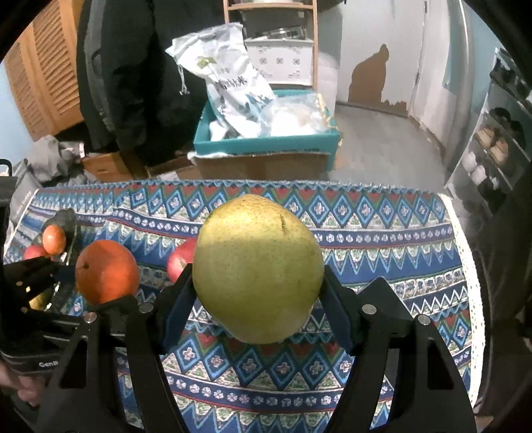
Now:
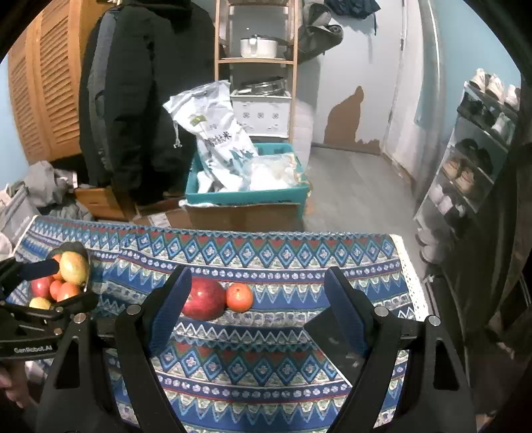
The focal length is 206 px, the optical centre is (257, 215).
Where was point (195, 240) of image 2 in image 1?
[200, 192]
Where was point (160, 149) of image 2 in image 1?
[166, 101]
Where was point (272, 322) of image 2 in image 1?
hidden
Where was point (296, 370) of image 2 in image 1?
[328, 369]
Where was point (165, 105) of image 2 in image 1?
[167, 50]
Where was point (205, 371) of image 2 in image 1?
[206, 368]
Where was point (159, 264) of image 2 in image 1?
[155, 224]
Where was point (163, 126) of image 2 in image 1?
[168, 77]
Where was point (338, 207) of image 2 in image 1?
[366, 167]
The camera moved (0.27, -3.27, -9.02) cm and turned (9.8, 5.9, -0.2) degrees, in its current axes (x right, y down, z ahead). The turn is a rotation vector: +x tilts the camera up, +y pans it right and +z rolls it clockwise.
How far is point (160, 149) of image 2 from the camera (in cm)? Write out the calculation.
In image 1: (166, 101)
Lens distortion: too large to triangulate
Depth ≈ 63.2 cm
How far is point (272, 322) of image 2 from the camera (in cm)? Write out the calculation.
In image 1: hidden, so can't triangulate
Depth ≈ 29.6 cm
